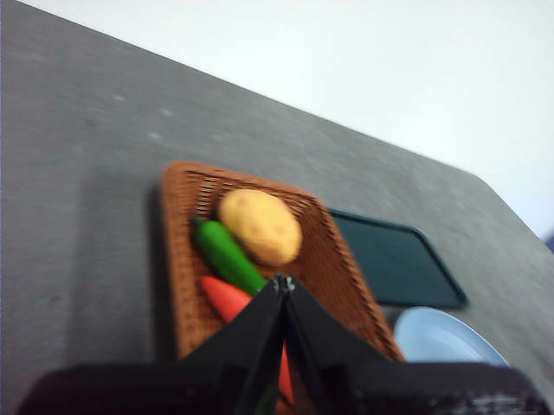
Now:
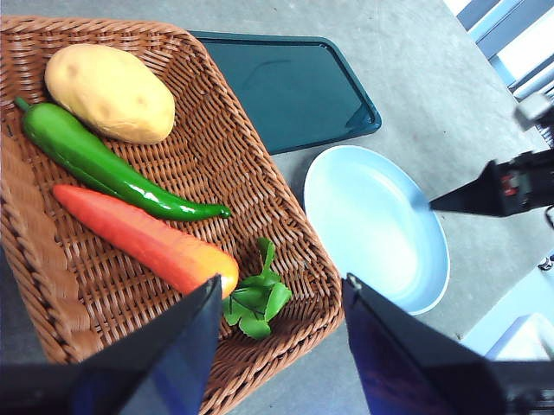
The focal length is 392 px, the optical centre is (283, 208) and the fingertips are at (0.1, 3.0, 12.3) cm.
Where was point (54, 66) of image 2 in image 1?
[227, 198]
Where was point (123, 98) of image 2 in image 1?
[269, 225]
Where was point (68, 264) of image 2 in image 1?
[201, 335]
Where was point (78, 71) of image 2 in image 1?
[245, 202]
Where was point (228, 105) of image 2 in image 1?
[338, 248]
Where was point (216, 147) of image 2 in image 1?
[325, 278]
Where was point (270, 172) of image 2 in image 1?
[368, 303]
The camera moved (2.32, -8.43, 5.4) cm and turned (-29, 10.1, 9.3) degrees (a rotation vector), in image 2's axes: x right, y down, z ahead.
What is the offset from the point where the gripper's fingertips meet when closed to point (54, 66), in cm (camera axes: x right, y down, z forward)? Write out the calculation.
In image 1: (227, 198)
Lens distortion: small
Corrected for the turn = (227, 198) rotated by (29, -10.1, -9.3) degrees = (118, -9)
Parallax in y = -9 - 66 = -75 px
Pixels from centre = -9 - 208 = -217 px
Depth = (focal length · move down - pixels from centre · move ahead) / parallax = (392 · (-8.43) - (-217) · 5.4) / (-75) = (-3304.56 - (-1171.8)) / (-75) = -2132.76 / (-75) = 28.4 cm
Right of the camera = (x - centre x) · depth / focal length = (54 - 283) · 28.4 / 392 = -16.6 cm
Down from the camera = (y - centre y) · depth / focal length = (66 - 208) · 28.4 / 392 = -10.3 cm
Offset = (right, down, depth) - fingertips = (-16.6, -10.3, 28.4) - (0.1, 3.0, 12.3) = (-16.7, -13.3, 16.1) cm
Is that point where the fingertips would close? no
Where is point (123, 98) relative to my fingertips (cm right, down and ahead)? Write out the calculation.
In image 1: (269, 225)
Lens distortion: small
Corrected for the turn = (269, 225) rotated by (29, -10.1, -9.3) degrees = (177, 19)
Parallax in y = 19 - 98 = -79 px
Pixels from centre = 19 - 208 = -189 px
Depth = (focal length · move down - pixels from centre · move ahead) / parallax = (392 · (-8.43) - (-189) · 5.4) / (-79) = (-3304.56 - (-1020.6)) / (-79) = -2283.96 / (-79) = 28.9 cm
Right of the camera = (x - centre x) · depth / focal length = (123 - 283) · 28.9 / 392 = -11.8 cm
Down from the camera = (y - centre y) · depth / focal length = (98 - 208) · 28.9 / 392 = -8.1 cm
Offset = (right, down, depth) - fingertips = (-11.8, -8.1, 28.9) - (0.1, 3.0, 12.3) = (-11.9, -11.1, 16.6) cm
Is that point where the fingertips would close? no
